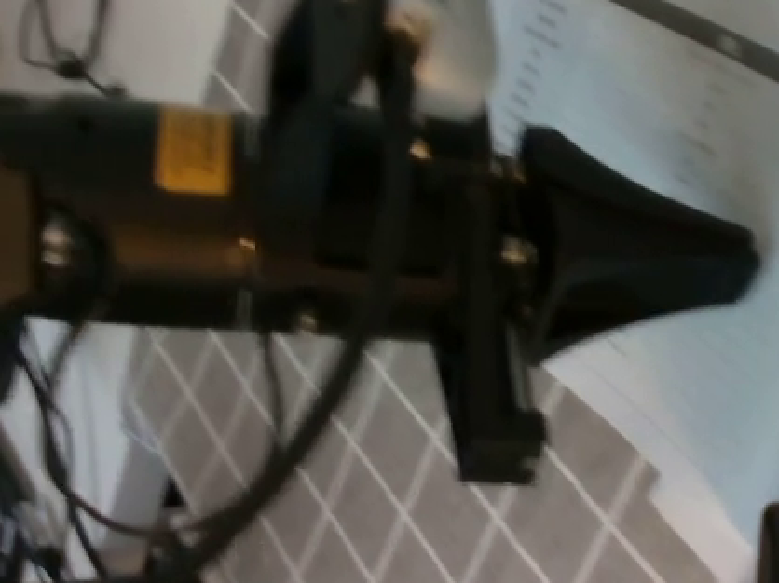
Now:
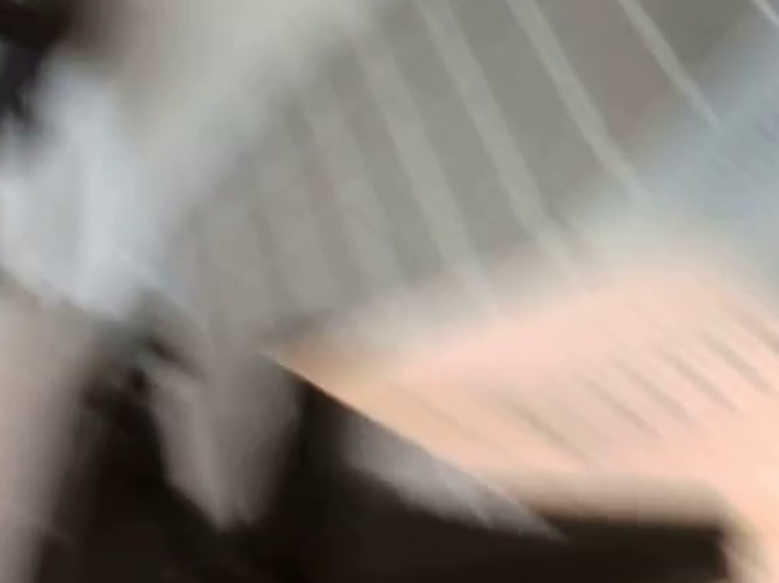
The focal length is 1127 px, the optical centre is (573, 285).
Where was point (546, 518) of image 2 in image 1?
moved
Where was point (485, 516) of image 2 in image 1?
moved
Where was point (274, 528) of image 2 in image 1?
moved
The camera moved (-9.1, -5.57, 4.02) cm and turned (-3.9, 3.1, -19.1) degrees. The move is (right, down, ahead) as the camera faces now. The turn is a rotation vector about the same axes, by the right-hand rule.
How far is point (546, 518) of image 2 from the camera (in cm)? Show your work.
Same point in image 1: it moved, so can't triangulate
Estimated depth ~ 19.9 cm
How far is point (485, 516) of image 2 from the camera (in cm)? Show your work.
Same point in image 1: it moved, so can't triangulate
Estimated depth ~ 19.9 cm
